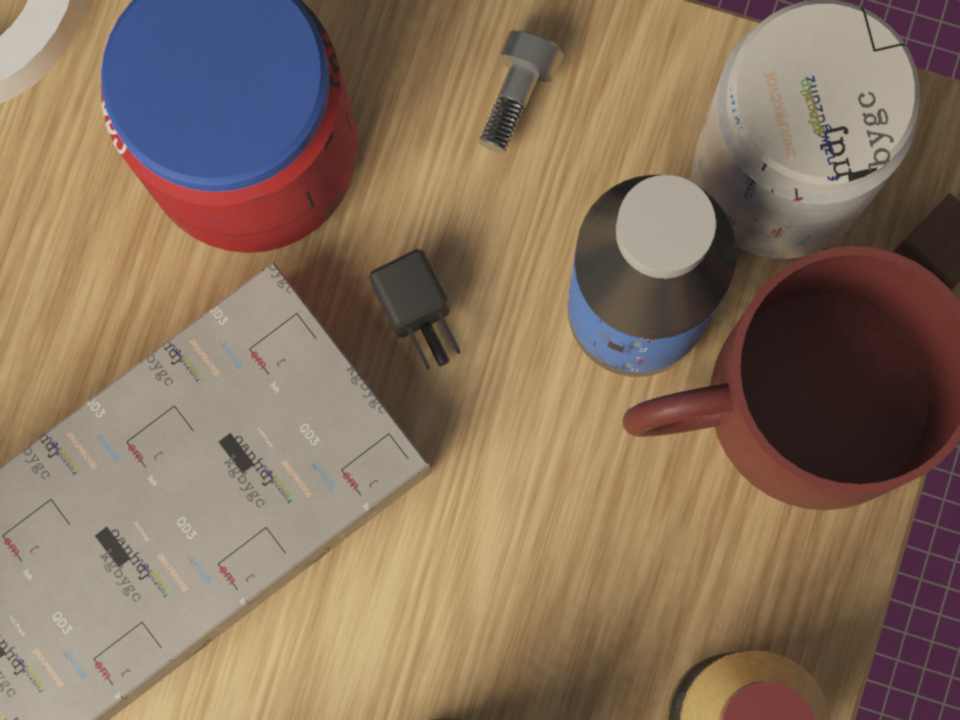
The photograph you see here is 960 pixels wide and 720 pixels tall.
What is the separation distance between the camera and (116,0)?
0.89 m

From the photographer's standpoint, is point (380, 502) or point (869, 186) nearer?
point (869, 186)

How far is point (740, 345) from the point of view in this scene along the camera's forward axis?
0.78m

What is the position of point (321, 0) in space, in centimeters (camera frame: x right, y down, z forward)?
(-6.1, -13.9, 88.5)

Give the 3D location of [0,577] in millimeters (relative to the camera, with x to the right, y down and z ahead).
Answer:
(-172, 78, 818)

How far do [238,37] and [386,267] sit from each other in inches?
4.55

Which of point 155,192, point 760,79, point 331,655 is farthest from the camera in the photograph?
point 331,655

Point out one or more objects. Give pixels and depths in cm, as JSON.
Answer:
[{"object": "jar", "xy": [807, 126], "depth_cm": 74.3}, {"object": "block", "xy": [937, 242], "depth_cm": 84.3}]

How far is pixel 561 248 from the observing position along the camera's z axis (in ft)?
2.85

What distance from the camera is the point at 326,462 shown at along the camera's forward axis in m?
0.82

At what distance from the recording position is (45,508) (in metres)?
0.82

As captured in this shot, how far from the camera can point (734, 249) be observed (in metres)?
0.75

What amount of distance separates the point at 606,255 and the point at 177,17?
167mm

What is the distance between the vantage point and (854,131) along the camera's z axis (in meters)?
0.74

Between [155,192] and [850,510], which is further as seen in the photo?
[850,510]

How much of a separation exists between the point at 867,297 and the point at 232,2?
262mm

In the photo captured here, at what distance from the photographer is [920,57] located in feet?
5.45

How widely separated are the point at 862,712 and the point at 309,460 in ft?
2.85
